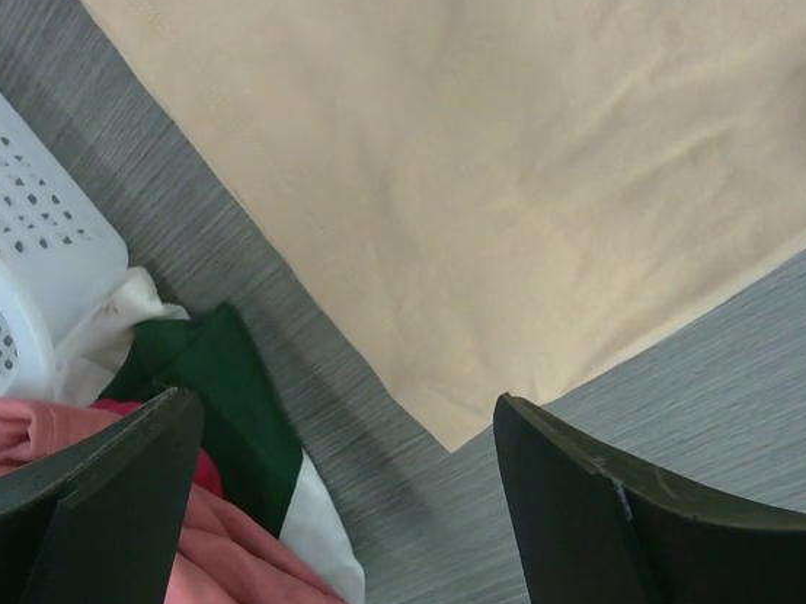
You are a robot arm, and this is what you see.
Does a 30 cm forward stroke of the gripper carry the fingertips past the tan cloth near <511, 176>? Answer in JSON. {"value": true}
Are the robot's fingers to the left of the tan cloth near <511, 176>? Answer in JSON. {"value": true}
